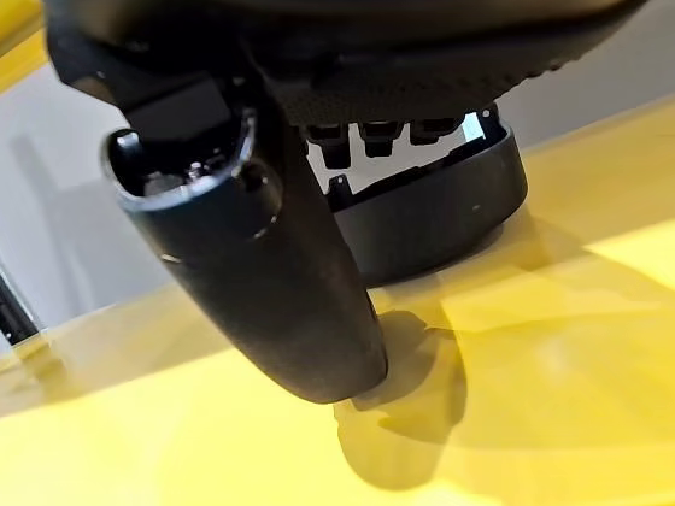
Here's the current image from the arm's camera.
the surface at [329, 390] camera depth	8.1 centimetres
camera depth of the surface at [13, 321]	72.3 centimetres
farther from camera (the surface at [532, 253] vs the surface at [234, 157])	The surface at [532, 253]
